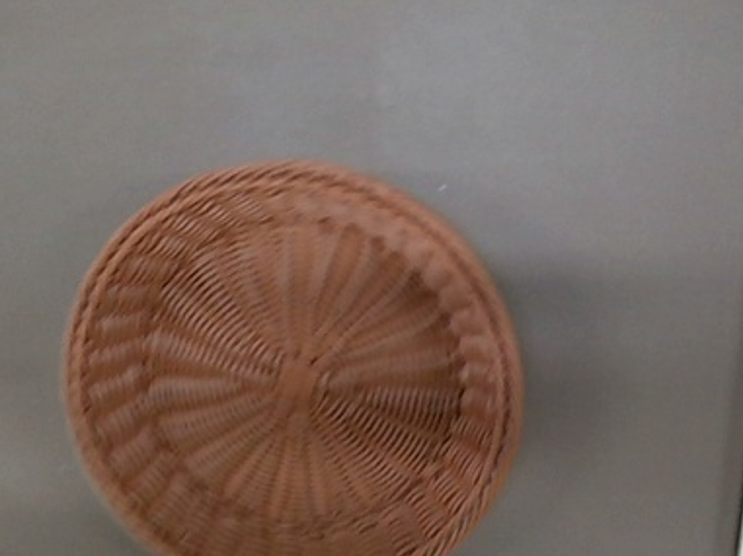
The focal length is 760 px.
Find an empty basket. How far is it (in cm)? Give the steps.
Location: (293, 381)
Edges: (63, 383), (523, 383)
Apparent span = 523 - 63 = 460 px
True span ≈ 29.2 cm
Depth = focal length * true span / apparent span = 760 * 29.2 / 460 = 48.2 cm
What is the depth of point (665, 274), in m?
0.508
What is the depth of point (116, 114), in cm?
50.0
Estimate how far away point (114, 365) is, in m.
0.503
